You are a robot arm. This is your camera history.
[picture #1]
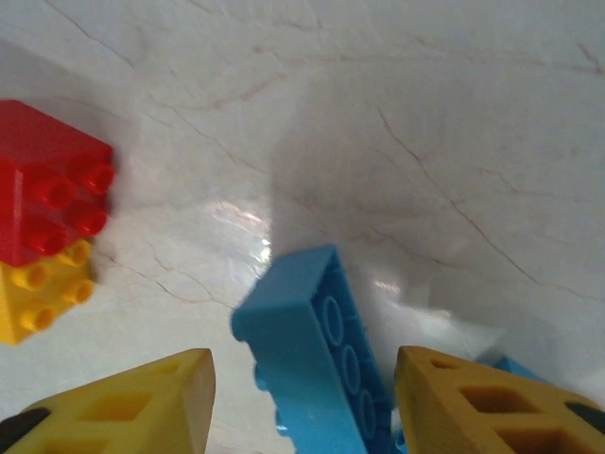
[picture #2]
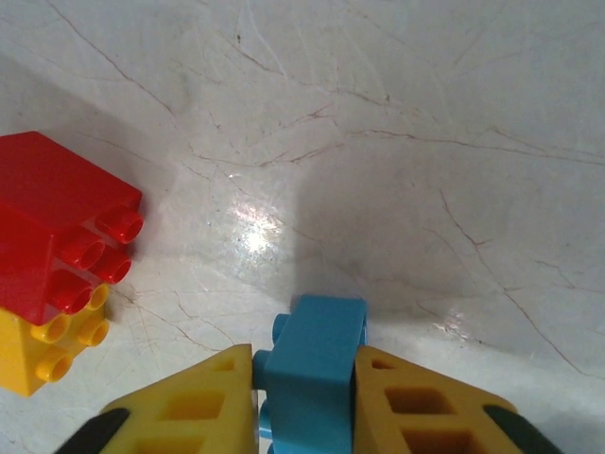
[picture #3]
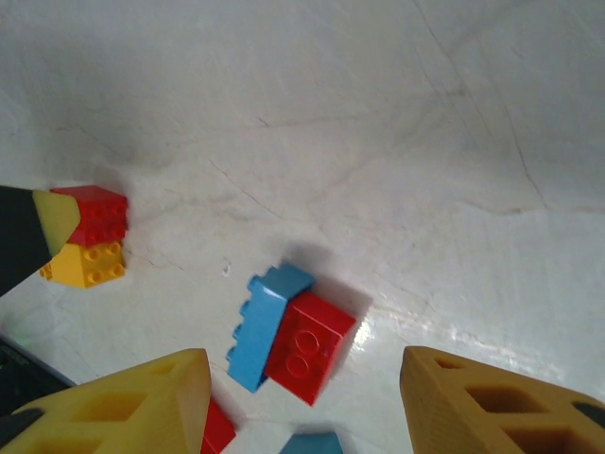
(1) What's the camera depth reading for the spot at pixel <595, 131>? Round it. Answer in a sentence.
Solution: Judging by eye, the spot at pixel <595, 131> is 14 centimeters from the camera.
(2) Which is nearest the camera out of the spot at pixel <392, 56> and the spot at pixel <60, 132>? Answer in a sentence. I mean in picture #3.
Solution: Of the spot at pixel <60, 132> and the spot at pixel <392, 56>, the one nearer the lens is the spot at pixel <392, 56>.
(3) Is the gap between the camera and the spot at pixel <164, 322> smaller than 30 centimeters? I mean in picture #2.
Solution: yes
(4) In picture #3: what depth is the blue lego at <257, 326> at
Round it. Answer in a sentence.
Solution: Measured from the camera, the blue lego at <257, 326> is 19 centimeters away.
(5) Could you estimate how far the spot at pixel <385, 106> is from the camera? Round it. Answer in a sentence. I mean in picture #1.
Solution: The distance between the lens and the spot at pixel <385, 106> is 9 centimeters.
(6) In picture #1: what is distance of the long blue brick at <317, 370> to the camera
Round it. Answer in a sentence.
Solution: The long blue brick at <317, 370> appears at a camera distance of 9 centimeters.
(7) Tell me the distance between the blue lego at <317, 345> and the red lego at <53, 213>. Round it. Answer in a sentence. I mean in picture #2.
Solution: The blue lego at <317, 345> and the red lego at <53, 213> sit about 7 centimeters from each other.
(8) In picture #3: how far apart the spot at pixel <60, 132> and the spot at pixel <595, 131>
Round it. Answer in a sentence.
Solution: The spot at pixel <595, 131> lies at a distance from the spot at pixel <60, 132> of about 33 centimeters.
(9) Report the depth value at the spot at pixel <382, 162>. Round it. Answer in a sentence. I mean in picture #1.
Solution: The range from the camera to the spot at pixel <382, 162> is 10 centimeters.
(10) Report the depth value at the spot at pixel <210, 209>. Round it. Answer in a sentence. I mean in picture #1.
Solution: The camera depth at the spot at pixel <210, 209> is 11 centimeters.
